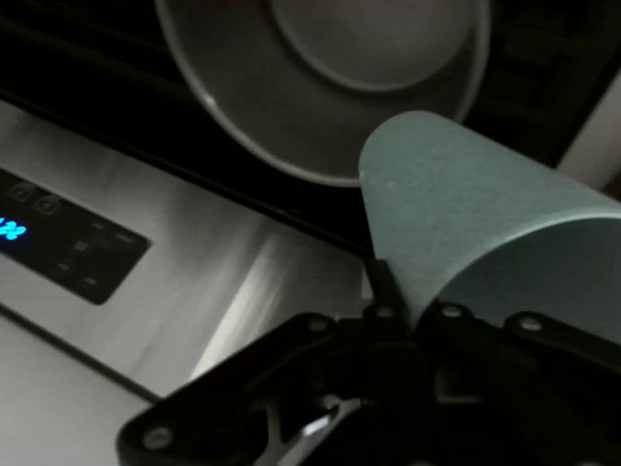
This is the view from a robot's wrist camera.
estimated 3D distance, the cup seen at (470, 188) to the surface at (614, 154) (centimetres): 27.1
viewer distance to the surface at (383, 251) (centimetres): 17.0
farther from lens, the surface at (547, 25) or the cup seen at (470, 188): surface at (547, 25)
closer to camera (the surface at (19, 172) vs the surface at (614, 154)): surface at (614, 154)
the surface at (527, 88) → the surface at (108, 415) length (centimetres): 39.0
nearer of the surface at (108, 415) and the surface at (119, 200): surface at (108, 415)
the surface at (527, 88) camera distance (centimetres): 32.6
